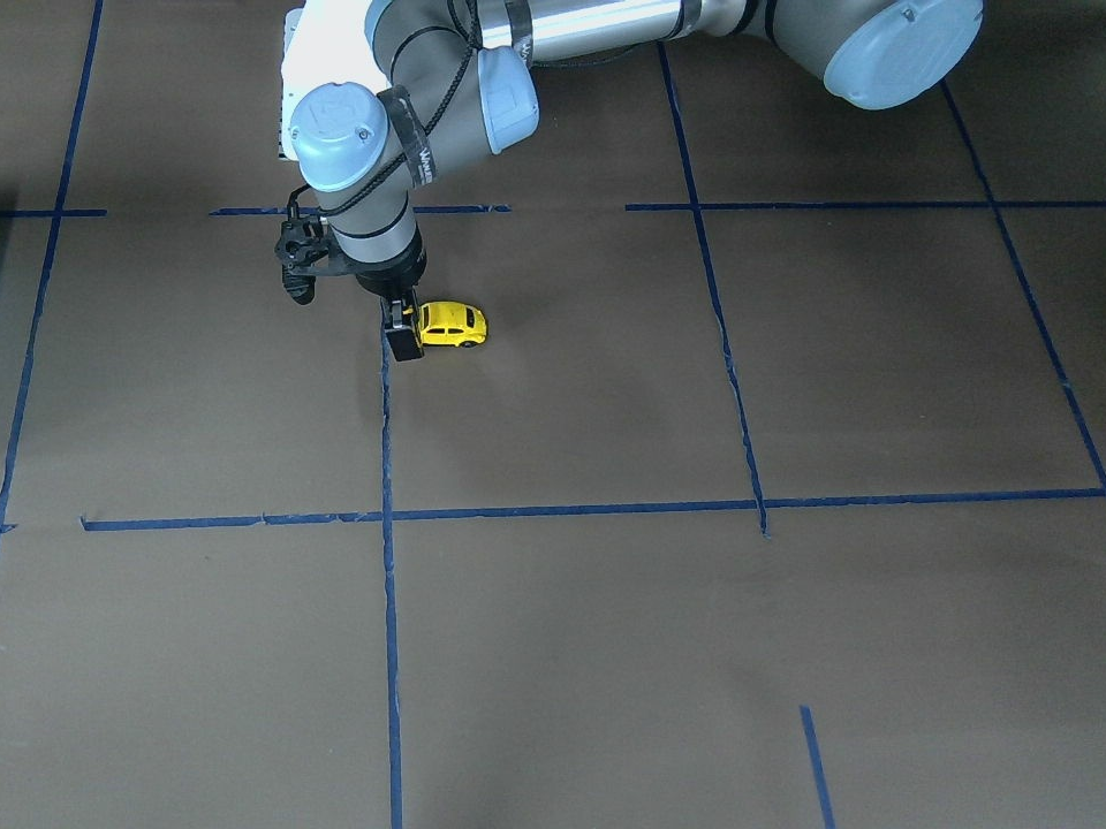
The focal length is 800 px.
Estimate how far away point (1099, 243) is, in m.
1.02
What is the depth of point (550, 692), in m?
0.77
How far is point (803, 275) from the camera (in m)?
0.98
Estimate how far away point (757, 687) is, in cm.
77.7
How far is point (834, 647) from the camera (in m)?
0.80
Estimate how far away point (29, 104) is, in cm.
103.3
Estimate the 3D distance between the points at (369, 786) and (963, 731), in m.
0.57
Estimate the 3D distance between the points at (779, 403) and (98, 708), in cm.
78.4
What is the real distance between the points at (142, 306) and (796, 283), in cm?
78.4
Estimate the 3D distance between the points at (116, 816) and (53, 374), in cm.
46.1
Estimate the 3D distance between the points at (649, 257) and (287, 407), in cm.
47.8
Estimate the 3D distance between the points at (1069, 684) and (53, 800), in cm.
97.9
